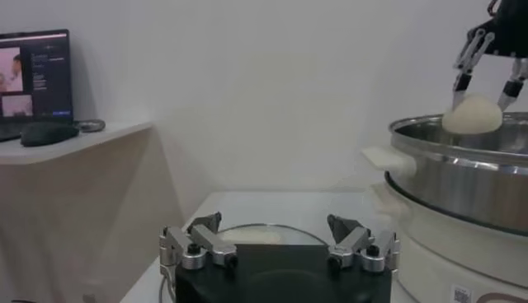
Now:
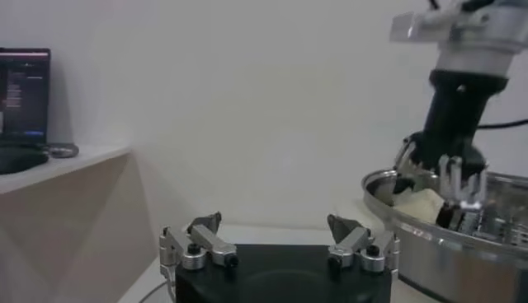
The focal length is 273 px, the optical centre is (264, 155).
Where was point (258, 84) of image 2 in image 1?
[273, 49]
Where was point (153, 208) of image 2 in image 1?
[177, 180]
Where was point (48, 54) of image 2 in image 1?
[66, 35]
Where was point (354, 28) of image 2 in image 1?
out of view
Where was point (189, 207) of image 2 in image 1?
[209, 177]
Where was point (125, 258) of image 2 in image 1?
[154, 229]
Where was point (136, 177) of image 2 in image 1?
[159, 151]
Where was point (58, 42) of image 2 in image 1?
[76, 25]
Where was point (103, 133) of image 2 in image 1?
[125, 110]
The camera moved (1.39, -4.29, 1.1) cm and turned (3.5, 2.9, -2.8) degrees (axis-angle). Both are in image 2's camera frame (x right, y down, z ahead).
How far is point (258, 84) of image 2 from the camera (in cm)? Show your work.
Match in image 1: (273, 49)
Lens distortion: small
Without the rotation = (273, 49) rotated by (-3.5, -2.9, 2.8) degrees = (264, 68)
Shift in y = 68 - 84 = -16 px
Pixels from centre = 68 - 155 = -87 px
Depth = (focal length * move down - pixels from centre * move ahead) / shift = (273 * (-4.29) - (-87) * 1.1) / (-16) = (-1171.17 - (-95.7)) / (-16) = -1075.47 / (-16) = 67.2 cm
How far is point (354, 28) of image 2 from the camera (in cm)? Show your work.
Match in image 1: out of view, so can't triangulate
Estimated depth ~ 62.3 cm
